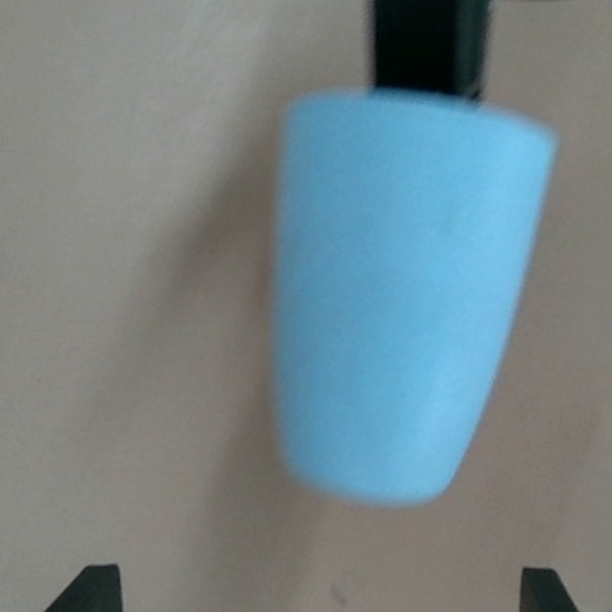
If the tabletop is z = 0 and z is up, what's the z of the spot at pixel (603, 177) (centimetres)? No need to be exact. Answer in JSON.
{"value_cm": 0}
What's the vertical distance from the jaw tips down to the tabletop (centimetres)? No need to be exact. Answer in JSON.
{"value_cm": 36}
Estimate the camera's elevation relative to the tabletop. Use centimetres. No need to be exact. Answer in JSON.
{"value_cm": 52}
